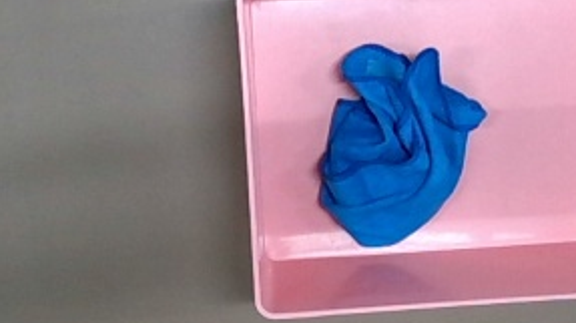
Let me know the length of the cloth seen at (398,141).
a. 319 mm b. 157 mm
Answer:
b. 157 mm
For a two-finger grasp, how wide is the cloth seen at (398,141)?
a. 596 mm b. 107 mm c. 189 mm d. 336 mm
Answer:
b. 107 mm
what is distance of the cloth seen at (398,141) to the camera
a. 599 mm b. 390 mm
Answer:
a. 599 mm
